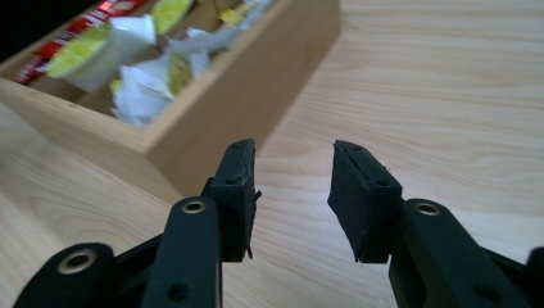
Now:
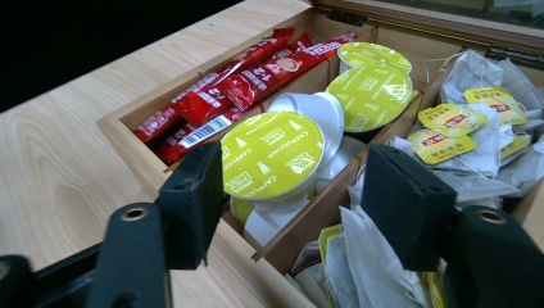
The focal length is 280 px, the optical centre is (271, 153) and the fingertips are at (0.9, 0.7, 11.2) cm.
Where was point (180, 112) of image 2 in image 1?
[41, 55]
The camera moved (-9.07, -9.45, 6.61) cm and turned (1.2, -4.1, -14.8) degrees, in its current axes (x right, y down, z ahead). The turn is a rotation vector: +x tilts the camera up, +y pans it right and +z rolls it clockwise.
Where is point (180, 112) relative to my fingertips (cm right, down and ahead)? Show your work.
Match in image 1: (41, 55)
Lens distortion: small
Without the rotation = (41, 55) rotated by (-1.2, 4.1, 14.8) degrees = (104, 17)
Shift in y = 17 − 112 = -95 px
Pixels from centre = 17 − 153 = -136 px
Depth = (focal length × move down − pixels from centre × move ahead) / shift = (280 × (-9.45) − (-136) × 6.61) / (-95) = (-2646 − (-898.96)) / (-95) = -1747.04 / (-95) = 18.4 cm
Right of the camera = (x − centre x) × depth / focal length = (180 − 271) × 18.4 / 280 = -6.0 cm
Down from the camera = (y − centre y) × depth / focal length = (112 − 153) × 18.4 / 280 = -2.7 cm
Offset = (right, down, depth) − fingertips = (-6.0, -2.7, 18.4) − (0.9, 0.7, 11.2) = (-6.9, -3.4, 7.2) cm
Would closing now pinch that exact spot? no
